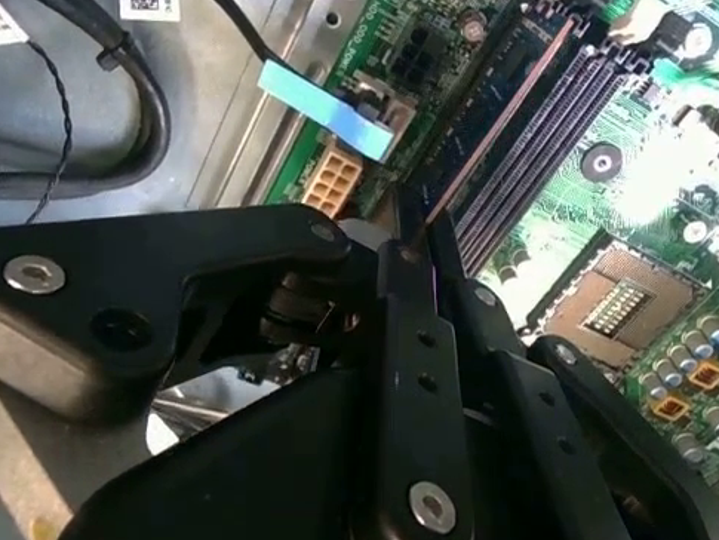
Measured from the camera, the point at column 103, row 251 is 0.080 metres away.
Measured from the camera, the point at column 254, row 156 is 0.177 metres away.
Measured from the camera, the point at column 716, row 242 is 0.178 metres away.
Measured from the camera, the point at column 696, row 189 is 0.168 metres away.
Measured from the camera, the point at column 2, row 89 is 0.172 metres away.
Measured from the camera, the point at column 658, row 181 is 0.167 metres away.
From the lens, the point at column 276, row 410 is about 0.078 metres away.
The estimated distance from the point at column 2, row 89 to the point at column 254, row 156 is 0.075 metres.
